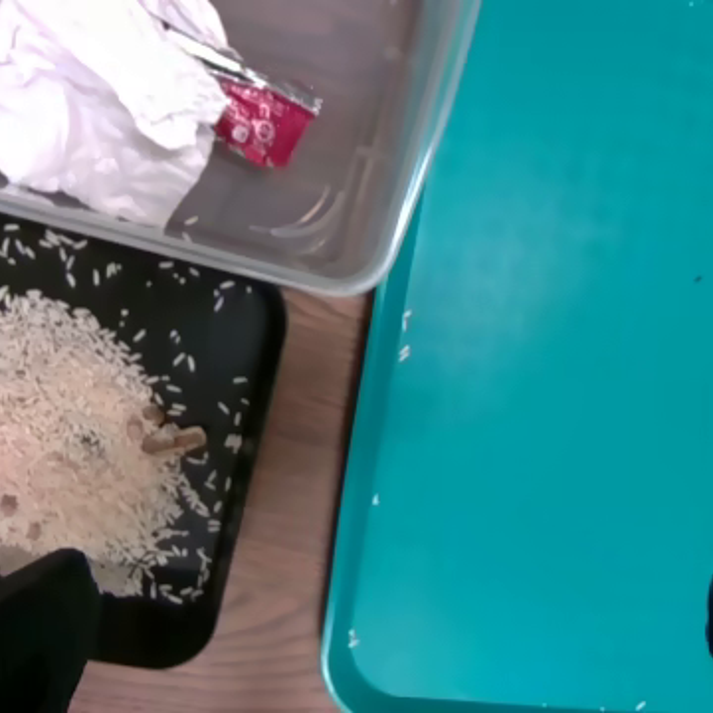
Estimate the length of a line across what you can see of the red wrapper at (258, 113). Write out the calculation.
True size ≈ 2.8 cm
Endpoints: (238, 152), (270, 91)
Apparent size = √((270 - 238)² + (152 - 91)²) = 69 px
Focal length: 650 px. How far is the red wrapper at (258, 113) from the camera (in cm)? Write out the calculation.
Depth = focal length · true size / apparent size = 650 · 2.8 / 69 = 26.4 cm
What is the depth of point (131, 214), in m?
0.263
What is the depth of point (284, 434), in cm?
32.1
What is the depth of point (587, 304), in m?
0.333
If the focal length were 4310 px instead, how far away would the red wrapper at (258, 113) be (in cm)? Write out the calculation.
Depth = focal length · true size / apparent size = 4310 · 2.8 / 69 = 174.9 cm
